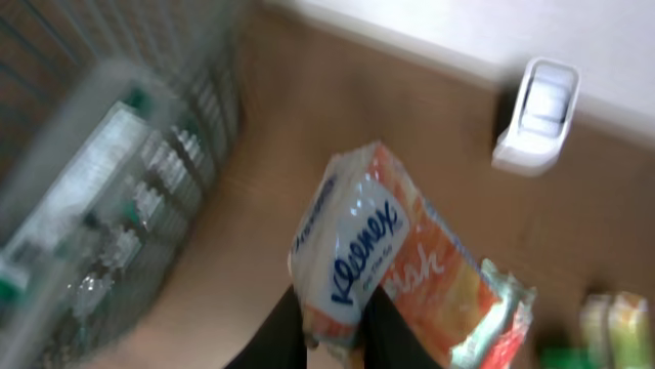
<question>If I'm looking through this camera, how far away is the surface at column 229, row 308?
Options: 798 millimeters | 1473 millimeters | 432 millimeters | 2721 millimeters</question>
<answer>432 millimeters</answer>
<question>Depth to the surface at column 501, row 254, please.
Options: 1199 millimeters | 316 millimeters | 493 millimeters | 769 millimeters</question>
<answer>493 millimeters</answer>
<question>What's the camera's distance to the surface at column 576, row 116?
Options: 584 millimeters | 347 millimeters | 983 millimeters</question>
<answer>584 millimeters</answer>
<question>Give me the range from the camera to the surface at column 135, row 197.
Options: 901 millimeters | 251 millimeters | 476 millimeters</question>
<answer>251 millimeters</answer>
